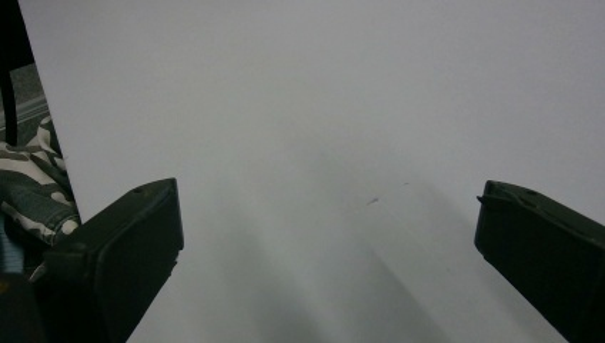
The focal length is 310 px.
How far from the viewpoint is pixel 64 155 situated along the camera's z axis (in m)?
0.18

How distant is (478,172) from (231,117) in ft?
0.45

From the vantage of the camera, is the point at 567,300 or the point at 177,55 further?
the point at 177,55

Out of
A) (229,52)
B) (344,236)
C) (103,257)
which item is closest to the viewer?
(103,257)

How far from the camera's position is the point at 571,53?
0.649 ft

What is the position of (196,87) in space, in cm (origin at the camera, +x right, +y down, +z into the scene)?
(-6.8, -5.4, 20.1)

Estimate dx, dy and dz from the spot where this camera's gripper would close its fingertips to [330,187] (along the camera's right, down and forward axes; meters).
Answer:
(0.005, 0.002, 0.042)

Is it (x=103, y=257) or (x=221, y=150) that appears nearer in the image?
(x=103, y=257)

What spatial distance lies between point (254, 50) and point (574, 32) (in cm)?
21.8

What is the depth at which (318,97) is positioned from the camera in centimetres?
18.9

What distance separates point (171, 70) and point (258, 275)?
0.15m

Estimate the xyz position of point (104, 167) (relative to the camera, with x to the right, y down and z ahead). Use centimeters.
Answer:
(-10.8, -0.2, 16.9)

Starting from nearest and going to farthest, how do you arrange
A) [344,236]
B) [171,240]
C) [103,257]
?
[103,257] → [171,240] → [344,236]

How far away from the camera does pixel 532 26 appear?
0.22 metres

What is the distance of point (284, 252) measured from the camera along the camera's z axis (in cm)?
13.8

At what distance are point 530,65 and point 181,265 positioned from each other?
23.3cm

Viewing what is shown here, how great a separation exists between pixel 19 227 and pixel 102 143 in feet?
0.27

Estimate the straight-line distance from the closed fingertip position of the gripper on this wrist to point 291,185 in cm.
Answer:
4.7

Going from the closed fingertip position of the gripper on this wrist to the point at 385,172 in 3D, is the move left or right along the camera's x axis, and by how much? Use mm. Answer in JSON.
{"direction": "right", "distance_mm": 34}

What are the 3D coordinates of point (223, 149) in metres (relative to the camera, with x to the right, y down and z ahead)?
(-0.043, -0.012, 0.172)

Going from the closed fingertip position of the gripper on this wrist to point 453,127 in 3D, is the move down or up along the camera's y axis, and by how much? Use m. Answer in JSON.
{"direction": "up", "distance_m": 0.030}

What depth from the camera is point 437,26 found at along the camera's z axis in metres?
0.22

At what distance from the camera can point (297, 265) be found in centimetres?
13.5

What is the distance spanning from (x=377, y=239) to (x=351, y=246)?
0.040ft

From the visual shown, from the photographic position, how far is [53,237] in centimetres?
18.4

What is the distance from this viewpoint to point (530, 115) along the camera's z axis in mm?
172

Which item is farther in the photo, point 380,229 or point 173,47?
point 173,47
